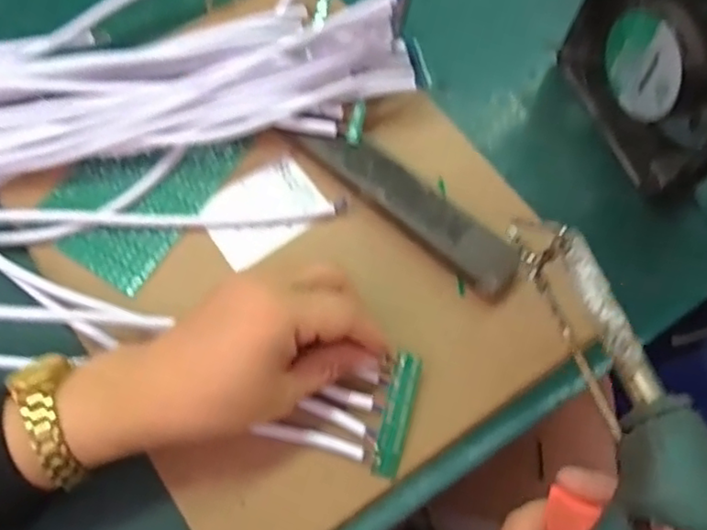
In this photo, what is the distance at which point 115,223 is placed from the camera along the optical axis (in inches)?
14.26

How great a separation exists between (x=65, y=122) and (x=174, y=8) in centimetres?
13.5

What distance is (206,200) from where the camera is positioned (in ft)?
1.232

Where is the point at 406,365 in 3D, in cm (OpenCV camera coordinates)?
(2.8, 5.3, 33.2)

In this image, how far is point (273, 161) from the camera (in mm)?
385

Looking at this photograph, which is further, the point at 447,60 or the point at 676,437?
the point at 447,60

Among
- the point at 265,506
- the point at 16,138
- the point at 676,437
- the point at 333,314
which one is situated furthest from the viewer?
the point at 16,138

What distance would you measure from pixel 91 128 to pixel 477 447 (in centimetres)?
27.8

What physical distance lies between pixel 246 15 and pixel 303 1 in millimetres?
42

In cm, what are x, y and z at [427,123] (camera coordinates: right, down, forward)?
(4.8, -9.2, 40.9)

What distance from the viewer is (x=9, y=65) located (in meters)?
0.380

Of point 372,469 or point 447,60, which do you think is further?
point 447,60

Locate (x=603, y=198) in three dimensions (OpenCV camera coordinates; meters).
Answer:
(0.160, -0.043, 0.407)

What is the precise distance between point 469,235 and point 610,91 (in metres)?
0.136

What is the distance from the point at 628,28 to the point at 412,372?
227mm

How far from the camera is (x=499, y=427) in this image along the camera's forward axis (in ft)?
1.063

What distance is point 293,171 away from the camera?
1.259 ft

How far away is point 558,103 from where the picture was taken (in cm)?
43.4

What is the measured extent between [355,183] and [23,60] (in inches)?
8.82

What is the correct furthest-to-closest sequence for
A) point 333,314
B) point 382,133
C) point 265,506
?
point 382,133 → point 265,506 → point 333,314

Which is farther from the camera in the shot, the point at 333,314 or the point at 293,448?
the point at 293,448

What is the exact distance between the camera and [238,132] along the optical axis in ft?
1.197

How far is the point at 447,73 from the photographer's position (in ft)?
1.470
